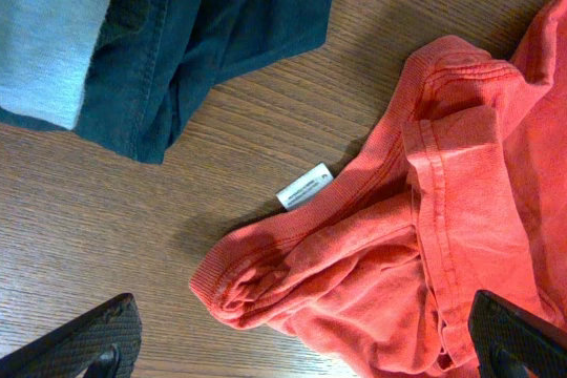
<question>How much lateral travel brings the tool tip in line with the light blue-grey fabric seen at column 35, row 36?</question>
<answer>8cm to the left.</answer>
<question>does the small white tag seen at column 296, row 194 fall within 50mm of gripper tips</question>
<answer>No.</answer>
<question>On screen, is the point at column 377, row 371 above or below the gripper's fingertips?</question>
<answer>Below.</answer>
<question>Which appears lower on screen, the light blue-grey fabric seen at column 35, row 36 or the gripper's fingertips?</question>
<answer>The gripper's fingertips.</answer>
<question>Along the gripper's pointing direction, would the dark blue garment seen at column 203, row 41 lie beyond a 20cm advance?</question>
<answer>No.</answer>
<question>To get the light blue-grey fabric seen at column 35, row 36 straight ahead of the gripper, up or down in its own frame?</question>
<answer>Up.</answer>
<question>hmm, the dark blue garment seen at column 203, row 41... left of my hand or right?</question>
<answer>Left.</answer>
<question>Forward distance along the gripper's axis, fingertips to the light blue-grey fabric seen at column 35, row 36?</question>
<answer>4cm.</answer>
